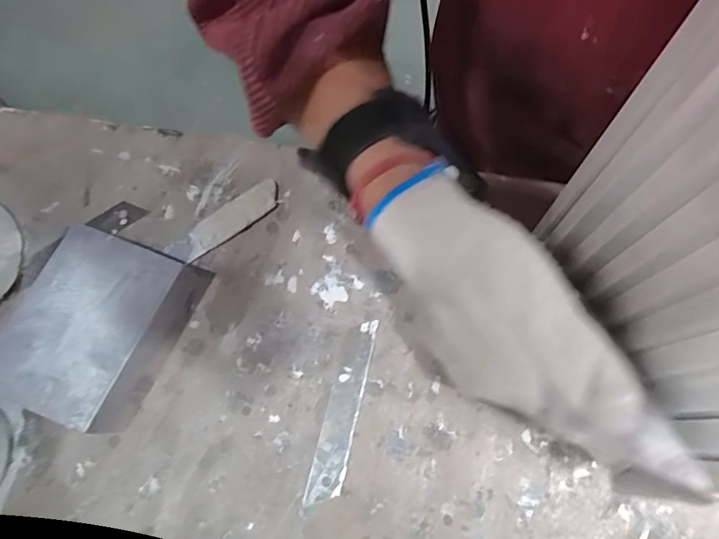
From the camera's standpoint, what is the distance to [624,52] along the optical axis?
17.7 cm

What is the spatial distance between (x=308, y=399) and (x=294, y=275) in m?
0.075

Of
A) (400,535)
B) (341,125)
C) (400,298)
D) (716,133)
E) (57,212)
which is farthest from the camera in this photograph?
(57,212)

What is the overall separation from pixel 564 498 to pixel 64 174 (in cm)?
36.4

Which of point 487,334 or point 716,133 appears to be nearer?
point 716,133

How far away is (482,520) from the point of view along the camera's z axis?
25.8 cm

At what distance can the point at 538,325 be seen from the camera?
18.6 cm

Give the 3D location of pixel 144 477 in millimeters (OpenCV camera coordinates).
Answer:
(-115, 112, 277)

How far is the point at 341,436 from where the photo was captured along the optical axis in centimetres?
27.6

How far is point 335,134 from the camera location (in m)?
0.236

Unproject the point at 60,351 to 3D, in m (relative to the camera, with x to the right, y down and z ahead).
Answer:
(-0.158, 0.044, 0.278)

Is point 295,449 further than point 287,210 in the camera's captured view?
No

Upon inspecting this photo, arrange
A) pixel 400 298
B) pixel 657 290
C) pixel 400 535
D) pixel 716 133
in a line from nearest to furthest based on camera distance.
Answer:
pixel 716 133, pixel 657 290, pixel 400 535, pixel 400 298

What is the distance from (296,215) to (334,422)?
0.130 m

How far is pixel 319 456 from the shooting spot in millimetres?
273

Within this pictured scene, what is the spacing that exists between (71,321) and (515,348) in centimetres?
23.6

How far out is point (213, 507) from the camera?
0.270 meters

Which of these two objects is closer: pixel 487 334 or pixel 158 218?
pixel 487 334

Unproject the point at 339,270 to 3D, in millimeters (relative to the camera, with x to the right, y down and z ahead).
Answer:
(-12, 1, 308)

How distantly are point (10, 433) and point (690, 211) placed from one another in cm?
34.6

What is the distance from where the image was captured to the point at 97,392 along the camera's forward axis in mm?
269

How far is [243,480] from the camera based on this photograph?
27.3cm

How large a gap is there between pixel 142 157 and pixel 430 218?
22.4 cm
